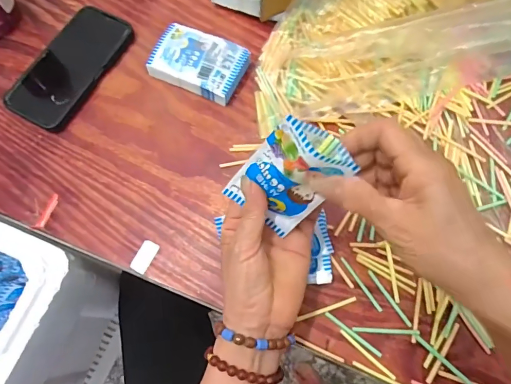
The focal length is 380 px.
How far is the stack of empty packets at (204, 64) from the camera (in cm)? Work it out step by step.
Edge pixels: (156, 44), (241, 79)
Physical size ≈ 11.0 cm
Size in the image = √((241 − 156)² + (79 − 44)²) = 92 px
Distance = focal length × physical size ÷ size in the image = 380 × 11.0 ÷ 92 = 45.4 cm
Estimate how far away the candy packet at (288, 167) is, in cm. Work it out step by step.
Edge pixels: (340, 140), (266, 221)
Physical size ≈ 8.3 cm
Size in the image = √((340 − 266)² + (221 − 140)²) = 110 px
Distance = focal length × physical size ÷ size in the image = 380 × 8.3 ÷ 110 = 28.7 cm
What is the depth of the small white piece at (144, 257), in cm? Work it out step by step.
Edge pixels: (153, 242), (135, 271)
Physical size ≈ 3.5 cm
Size in the image = √((153 − 135)² + (271 − 242)²) = 34 px
Distance = focal length × physical size ÷ size in the image = 380 × 3.5 ÷ 34 = 39.1 cm
